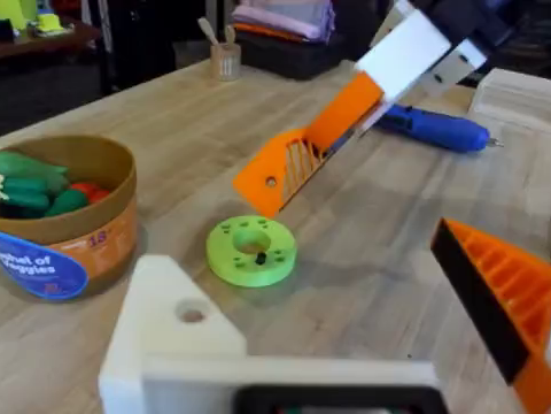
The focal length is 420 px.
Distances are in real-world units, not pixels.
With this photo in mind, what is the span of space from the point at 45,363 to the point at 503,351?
1.013 feet

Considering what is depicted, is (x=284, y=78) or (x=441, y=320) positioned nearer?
(x=441, y=320)

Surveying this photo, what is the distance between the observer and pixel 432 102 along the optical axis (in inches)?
31.70

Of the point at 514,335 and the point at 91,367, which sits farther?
the point at 91,367

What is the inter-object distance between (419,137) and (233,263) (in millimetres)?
415

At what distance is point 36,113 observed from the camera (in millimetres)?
2587

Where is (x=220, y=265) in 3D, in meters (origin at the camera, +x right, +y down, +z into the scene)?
(-0.051, 0.054, 0.384)

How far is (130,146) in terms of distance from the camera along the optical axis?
588mm

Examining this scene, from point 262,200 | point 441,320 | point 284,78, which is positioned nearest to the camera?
point 262,200

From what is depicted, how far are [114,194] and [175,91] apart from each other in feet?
1.64

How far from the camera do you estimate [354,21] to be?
3.295ft

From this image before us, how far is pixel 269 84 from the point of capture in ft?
2.73

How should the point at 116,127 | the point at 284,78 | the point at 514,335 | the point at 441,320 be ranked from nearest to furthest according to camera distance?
the point at 514,335
the point at 441,320
the point at 116,127
the point at 284,78

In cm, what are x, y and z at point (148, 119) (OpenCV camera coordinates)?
(-20.6, -14.3, 66.6)

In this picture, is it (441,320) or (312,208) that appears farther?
(312,208)

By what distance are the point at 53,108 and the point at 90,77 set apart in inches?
23.71

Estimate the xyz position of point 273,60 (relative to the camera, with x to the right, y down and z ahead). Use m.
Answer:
(-0.005, -0.303, 0.871)

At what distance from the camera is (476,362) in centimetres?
34.3

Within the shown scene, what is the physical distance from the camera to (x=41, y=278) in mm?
322

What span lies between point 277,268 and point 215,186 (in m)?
0.18

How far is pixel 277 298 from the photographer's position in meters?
0.38

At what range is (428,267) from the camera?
432 mm

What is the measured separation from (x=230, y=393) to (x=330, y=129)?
0.20 meters
